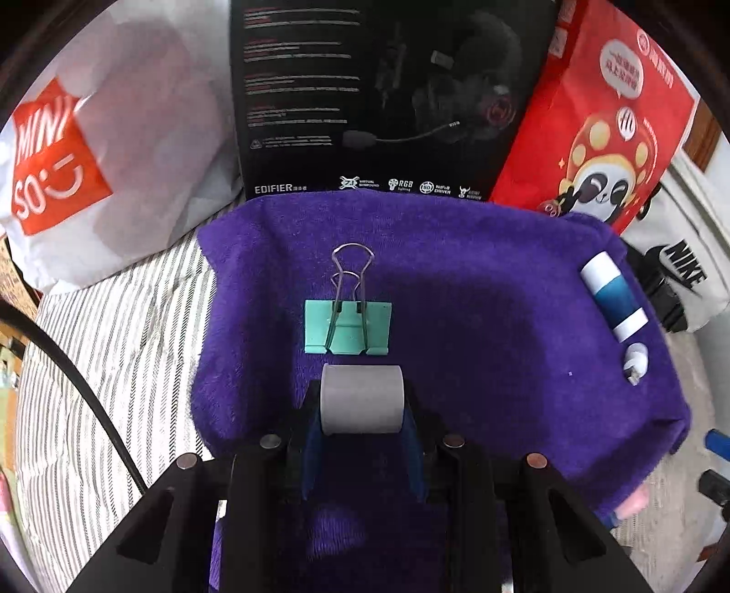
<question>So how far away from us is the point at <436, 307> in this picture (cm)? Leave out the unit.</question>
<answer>16.0</answer>
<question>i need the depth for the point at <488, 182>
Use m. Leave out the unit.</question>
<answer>0.202</answer>
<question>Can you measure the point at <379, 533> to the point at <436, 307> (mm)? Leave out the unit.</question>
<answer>124</answer>
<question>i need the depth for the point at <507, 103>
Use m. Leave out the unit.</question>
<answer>0.137</answer>
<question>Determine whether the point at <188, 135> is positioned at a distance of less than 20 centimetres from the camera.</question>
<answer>yes</answer>
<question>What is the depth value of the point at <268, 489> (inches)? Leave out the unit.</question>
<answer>2.4</answer>
